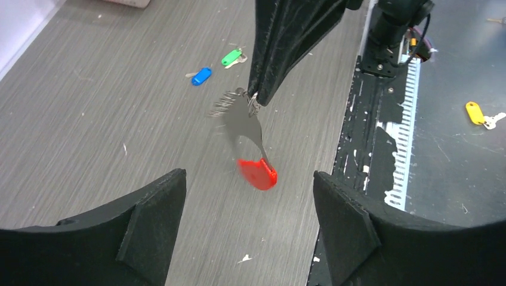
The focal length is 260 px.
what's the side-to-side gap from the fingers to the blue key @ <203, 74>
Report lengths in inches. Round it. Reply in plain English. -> The arm's lateral step to align the jaws with the blue key @ <203, 74> is 4 inches left.
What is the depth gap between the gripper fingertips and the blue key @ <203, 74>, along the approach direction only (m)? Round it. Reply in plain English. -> The approach-axis offset between the TCP and the blue key @ <203, 74> is 0.37 meters.
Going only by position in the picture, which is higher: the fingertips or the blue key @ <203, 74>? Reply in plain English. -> The blue key @ <203, 74> is higher in the picture.
